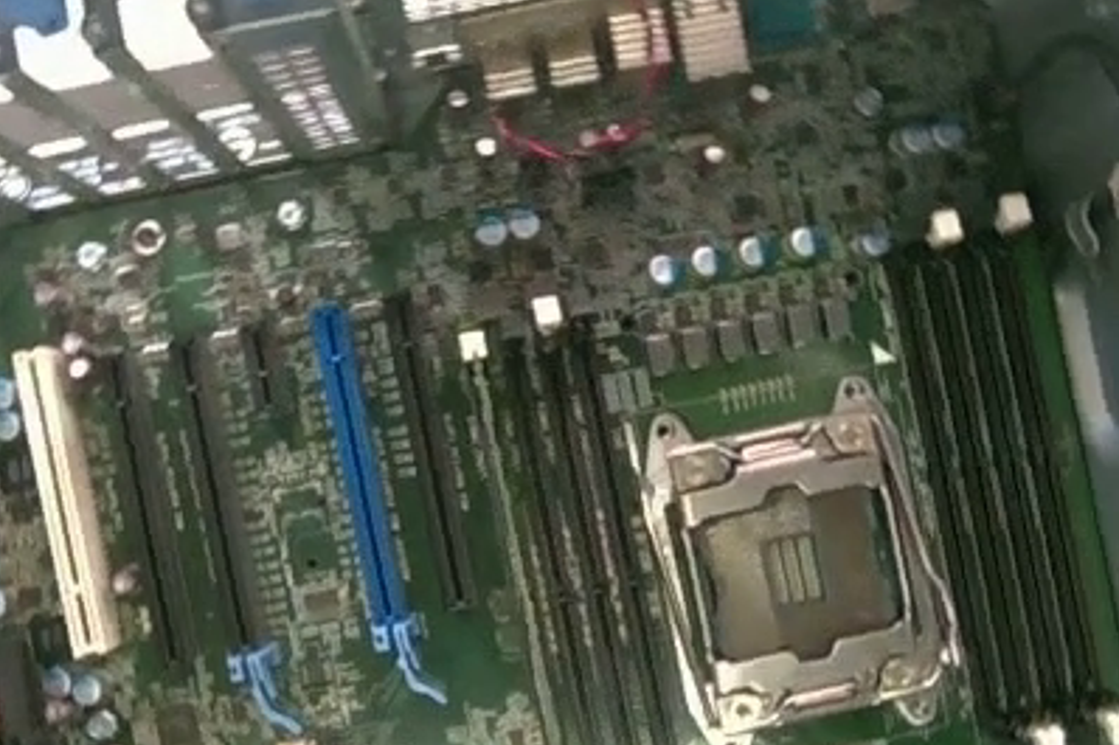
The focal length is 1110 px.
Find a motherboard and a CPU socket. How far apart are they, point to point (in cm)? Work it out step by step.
Motherboard: at (437, 476), depth: about 31.5 cm
CPU socket: at (805, 594), depth: about 31.9 cm
Gap across the image: about 11.1 cm
Depth gap = 31.9 - 31.5 = 0.4 cm
Total distance = sqrt(gap across the image^2 + depth gap^2) = sqrt(11.1^2 + 0.4^2) = 11.1 cm
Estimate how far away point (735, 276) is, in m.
0.321
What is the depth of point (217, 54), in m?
0.222
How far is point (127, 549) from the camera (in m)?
0.317
